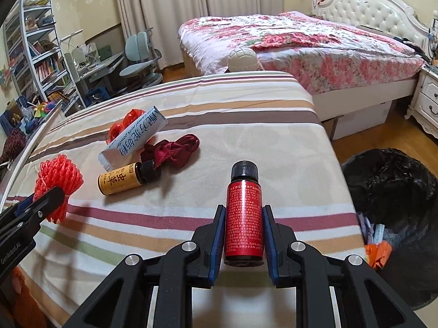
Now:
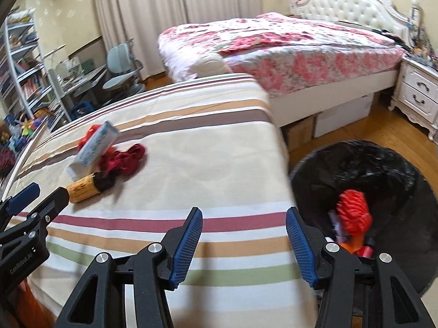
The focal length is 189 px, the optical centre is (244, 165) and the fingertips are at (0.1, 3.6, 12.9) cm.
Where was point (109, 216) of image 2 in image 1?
[158, 212]
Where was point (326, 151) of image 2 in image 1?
[362, 156]
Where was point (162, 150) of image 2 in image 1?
[216, 144]
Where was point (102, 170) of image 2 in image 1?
[145, 161]
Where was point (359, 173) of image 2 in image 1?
[389, 178]
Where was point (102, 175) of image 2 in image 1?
[151, 166]
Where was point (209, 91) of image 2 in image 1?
[254, 86]
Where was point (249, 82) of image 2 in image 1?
[293, 82]
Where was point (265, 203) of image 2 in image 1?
[332, 204]
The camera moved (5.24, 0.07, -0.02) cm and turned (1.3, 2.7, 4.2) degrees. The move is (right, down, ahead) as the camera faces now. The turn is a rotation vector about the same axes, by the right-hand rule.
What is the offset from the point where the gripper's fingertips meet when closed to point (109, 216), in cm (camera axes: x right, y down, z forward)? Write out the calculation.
In image 1: (158, 212)
Lens distortion: too large to triangulate
Depth by eye: about 14.4 cm
Right of the camera: about -13.2 cm
Down from the camera: about 5.0 cm
Offset = (right, down, depth) - fingertips = (-13.2, 5.0, 14.4) - (0.1, 3.6, 12.9) = (-13.3, 1.4, 1.5) cm
Between the fingers? no
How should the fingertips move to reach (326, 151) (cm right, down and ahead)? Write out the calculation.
In image 1: (362, 156)
Lens distortion: too large to triangulate
Depth by eye: about 27.5 cm
Right of the camera: about 12.8 cm
Down from the camera: about -2.1 cm
Offset = (right, down, depth) - fingertips = (12.8, -2.1, 27.5) - (0.1, 3.6, 12.9) = (12.7, -5.7, 14.6) cm
Between the fingers? no
